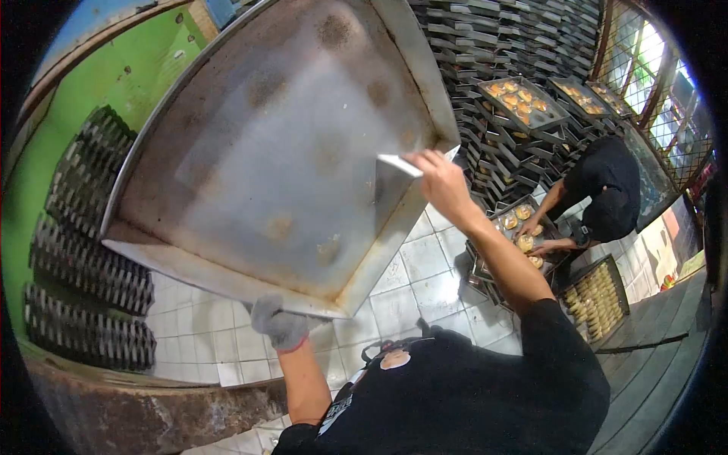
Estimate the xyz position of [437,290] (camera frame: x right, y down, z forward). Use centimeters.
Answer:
(49.8, 39.7, 149.7)

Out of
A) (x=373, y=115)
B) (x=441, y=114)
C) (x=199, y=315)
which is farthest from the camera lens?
(x=199, y=315)

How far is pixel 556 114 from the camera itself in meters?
0.930

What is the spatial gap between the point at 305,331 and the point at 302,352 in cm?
3.6

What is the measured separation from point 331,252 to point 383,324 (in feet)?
4.103

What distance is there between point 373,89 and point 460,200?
9.15 inches

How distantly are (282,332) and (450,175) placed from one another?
35.7cm

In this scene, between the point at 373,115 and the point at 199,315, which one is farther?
the point at 199,315

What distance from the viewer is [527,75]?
4.048 ft

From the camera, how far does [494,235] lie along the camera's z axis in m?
0.359

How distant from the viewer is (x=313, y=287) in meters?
0.416

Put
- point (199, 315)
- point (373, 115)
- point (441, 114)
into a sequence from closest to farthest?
1. point (373, 115)
2. point (441, 114)
3. point (199, 315)

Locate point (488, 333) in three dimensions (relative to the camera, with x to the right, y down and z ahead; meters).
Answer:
(0.802, 0.660, 1.263)

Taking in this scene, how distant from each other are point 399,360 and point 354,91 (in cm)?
44.9

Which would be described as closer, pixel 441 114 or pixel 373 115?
pixel 373 115

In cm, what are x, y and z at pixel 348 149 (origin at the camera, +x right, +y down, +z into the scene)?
(-2.3, -12.6, 35.1)

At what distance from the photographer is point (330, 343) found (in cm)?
150.7

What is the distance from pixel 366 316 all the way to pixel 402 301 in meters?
0.254

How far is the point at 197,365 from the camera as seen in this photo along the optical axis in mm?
1568

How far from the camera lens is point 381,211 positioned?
0.469 m

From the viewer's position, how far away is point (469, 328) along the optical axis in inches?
52.15

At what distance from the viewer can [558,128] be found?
36.66 inches

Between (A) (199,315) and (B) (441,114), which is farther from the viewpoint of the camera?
(A) (199,315)
